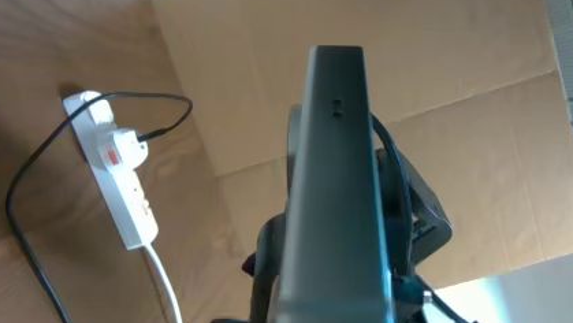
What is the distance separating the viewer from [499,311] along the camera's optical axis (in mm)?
3405

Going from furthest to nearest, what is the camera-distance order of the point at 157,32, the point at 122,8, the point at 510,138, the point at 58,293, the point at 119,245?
the point at 157,32 > the point at 510,138 > the point at 122,8 > the point at 119,245 > the point at 58,293

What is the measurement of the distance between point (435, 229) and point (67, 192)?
422mm

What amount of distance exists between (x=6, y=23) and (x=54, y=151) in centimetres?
14.5

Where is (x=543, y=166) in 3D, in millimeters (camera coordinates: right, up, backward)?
(554, -10, -899)

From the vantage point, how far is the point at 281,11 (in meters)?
0.93

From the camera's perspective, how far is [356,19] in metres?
0.90

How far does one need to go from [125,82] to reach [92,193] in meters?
0.24

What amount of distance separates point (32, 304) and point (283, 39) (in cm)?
67.6

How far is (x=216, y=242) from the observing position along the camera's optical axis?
91.1 cm

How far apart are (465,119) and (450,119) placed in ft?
0.10

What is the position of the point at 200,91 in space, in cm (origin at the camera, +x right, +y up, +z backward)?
(-18.1, 15.1, -98.8)

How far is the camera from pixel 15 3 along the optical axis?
0.55m

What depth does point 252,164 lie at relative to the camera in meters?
1.01

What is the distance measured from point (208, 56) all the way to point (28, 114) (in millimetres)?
510

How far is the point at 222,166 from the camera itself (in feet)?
3.33

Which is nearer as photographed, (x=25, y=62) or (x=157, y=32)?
(x=25, y=62)

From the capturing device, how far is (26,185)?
1.535 ft

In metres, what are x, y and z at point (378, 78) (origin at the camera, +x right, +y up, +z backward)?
(0.193, 0.172, -0.917)

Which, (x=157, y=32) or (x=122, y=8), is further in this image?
(x=157, y=32)

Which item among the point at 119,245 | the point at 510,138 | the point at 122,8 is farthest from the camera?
the point at 510,138

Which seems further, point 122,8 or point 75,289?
point 122,8

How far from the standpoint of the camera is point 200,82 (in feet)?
3.23
